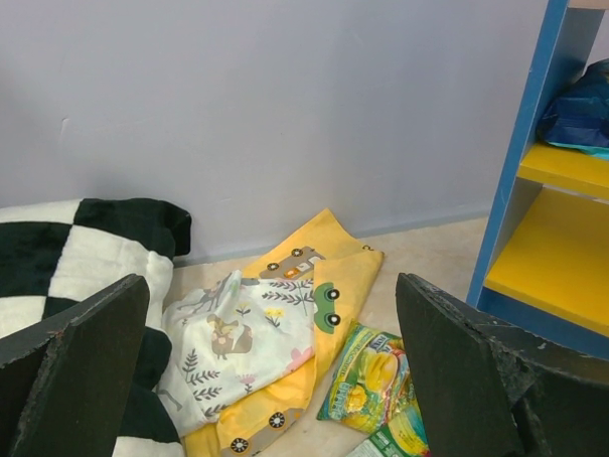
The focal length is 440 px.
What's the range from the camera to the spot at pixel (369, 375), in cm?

50.1 cm

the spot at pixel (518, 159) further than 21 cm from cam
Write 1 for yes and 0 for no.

1

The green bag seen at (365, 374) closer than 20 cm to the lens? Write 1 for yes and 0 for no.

0

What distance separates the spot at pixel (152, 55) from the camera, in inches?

21.2 in

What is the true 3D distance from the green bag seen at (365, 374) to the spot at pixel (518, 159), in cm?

28.0 cm

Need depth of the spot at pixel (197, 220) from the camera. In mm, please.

698 mm

